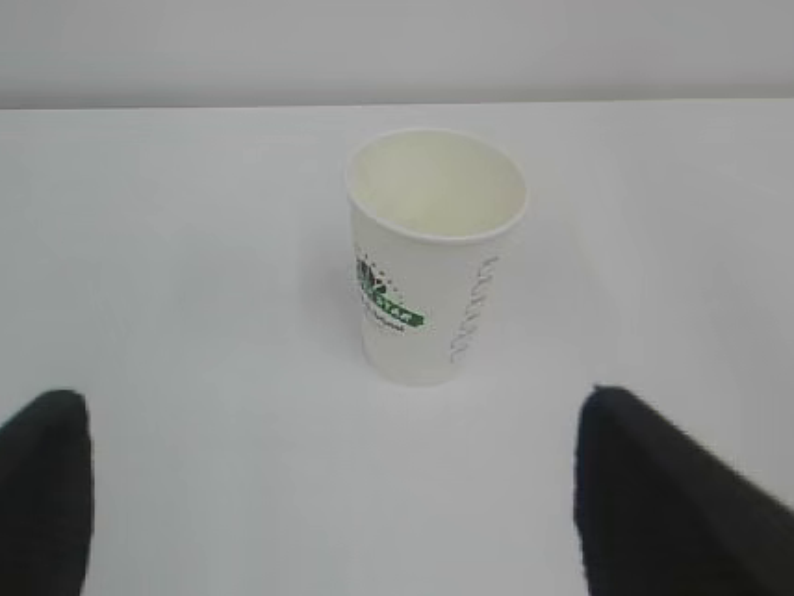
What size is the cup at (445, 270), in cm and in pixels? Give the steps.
True span: about 12.6 cm
Edge pixels: (431, 129), (456, 371)
Span in pixels = sqrt((456 - 431)^2 + (371 - 129)^2) = 243 px
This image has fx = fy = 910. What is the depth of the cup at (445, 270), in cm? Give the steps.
Depth = focal length * true span / span in pixels = 910 * 12.6 / 243 = 47.2 cm
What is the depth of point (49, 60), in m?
0.68
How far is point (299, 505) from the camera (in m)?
0.42
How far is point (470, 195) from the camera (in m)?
0.46
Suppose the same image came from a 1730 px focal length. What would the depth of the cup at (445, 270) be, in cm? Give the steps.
Depth = focal length * true span / span in pixels = 1730 * 12.6 / 243 = 89.7 cm
